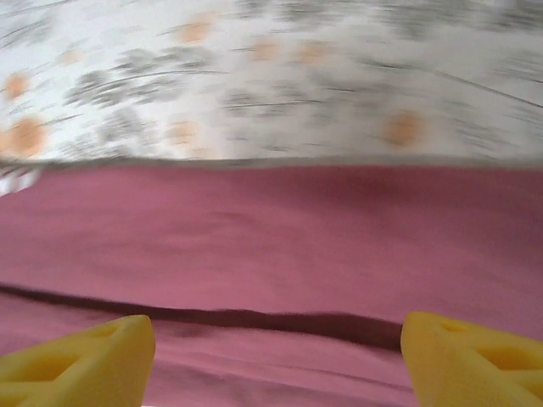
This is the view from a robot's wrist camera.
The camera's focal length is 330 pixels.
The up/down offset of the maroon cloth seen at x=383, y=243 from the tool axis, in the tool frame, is 0.9 in down.
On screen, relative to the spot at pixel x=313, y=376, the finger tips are higher.
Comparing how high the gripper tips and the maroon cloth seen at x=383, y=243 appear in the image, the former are lower.
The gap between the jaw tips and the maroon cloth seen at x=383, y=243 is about 4.1 in.
